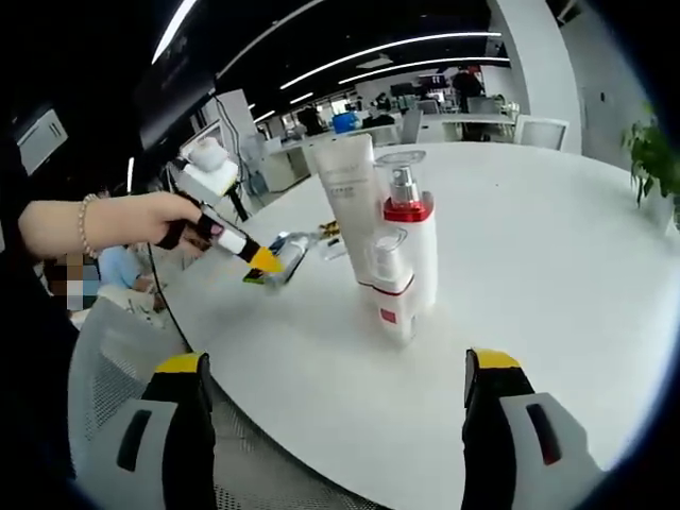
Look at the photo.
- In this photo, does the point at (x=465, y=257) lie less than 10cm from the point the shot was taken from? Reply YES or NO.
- NO.
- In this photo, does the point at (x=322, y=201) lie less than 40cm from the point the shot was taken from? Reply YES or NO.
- NO.
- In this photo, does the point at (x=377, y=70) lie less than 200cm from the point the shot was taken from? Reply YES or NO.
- NO.
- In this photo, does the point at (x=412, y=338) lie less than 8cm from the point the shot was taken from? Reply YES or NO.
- NO.
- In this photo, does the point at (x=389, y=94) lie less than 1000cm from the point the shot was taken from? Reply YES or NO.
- YES.
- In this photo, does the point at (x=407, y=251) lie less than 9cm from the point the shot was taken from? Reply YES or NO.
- NO.
